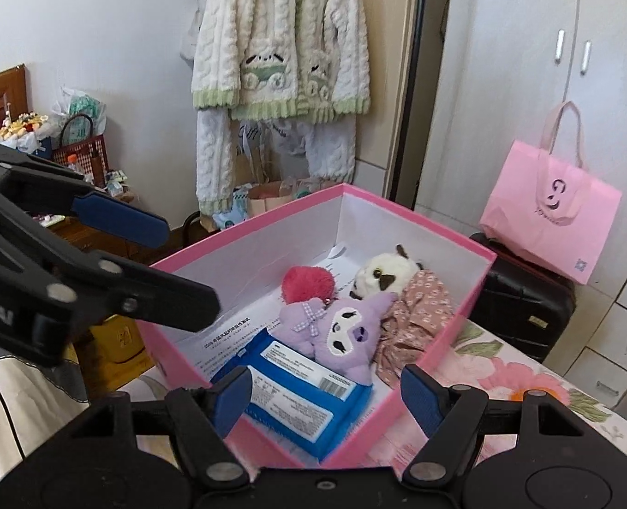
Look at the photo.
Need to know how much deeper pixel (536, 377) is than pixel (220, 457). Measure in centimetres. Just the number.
25.9
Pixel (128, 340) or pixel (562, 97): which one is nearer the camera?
pixel (562, 97)
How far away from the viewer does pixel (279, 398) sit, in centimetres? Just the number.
26.7
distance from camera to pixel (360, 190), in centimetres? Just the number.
40.7
